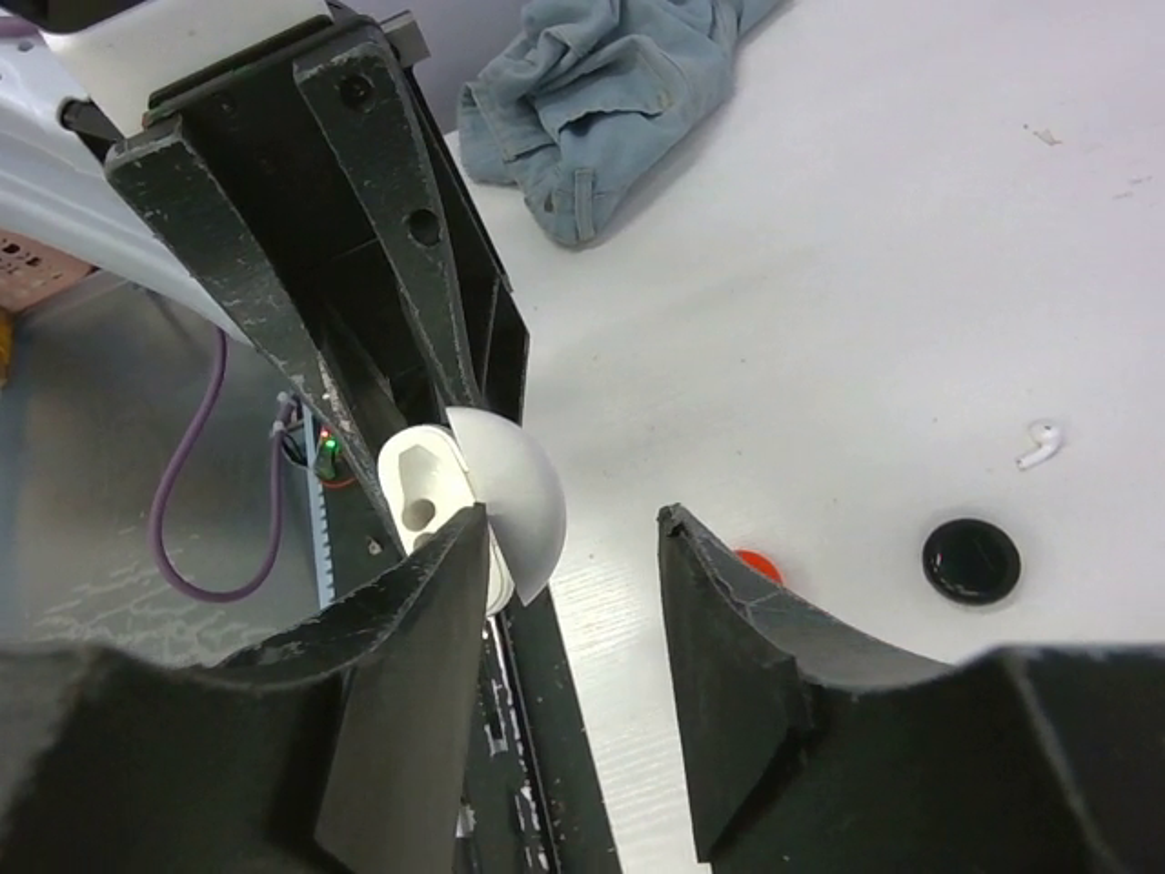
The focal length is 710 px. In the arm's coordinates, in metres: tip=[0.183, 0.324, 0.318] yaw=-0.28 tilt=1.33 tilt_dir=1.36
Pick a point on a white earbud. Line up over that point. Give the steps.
White earbud: at (1045, 432)
Where the gripper would land: (716, 678)
Error right in the image ≈ 0.203 m
Error up in the image ≈ 0.128 m
Image right, in the arm's axes = (cos(yaw), sin(yaw)) = (cos(-0.28), sin(-0.28)) = (0.961, -0.276)
Image up, in the arm's axes = (-sin(yaw), cos(yaw)) = (0.276, 0.961)
Move = error right × image right + error up × image up = 0.203 × (0.961, -0.276) + 0.128 × (0.276, 0.961) = (0.230, 0.067) m
New position = tip + move = (0.183, 0.324) + (0.230, 0.067) = (0.413, 0.391) m
Distance to move = √(0.230² + 0.067²) = 0.240 m
Lined up to begin with (within 0.02 m)? 0.240 ≥ 0.02, so no
